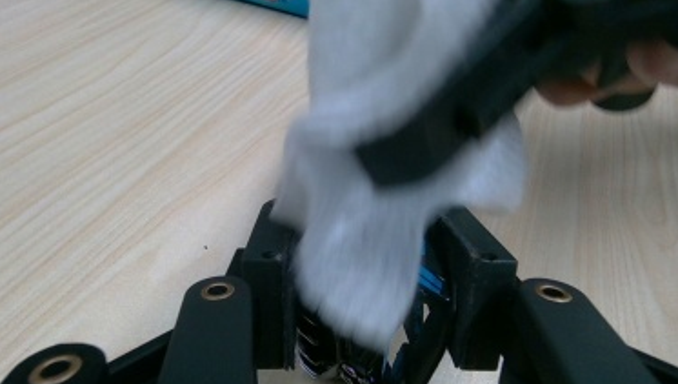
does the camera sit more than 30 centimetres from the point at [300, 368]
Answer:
No
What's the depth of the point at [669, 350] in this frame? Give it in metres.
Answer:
0.145
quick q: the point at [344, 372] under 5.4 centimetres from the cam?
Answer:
No
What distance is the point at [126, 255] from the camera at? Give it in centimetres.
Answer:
14.8
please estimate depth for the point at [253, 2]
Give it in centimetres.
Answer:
29.8
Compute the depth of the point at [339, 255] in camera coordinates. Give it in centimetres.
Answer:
8.6
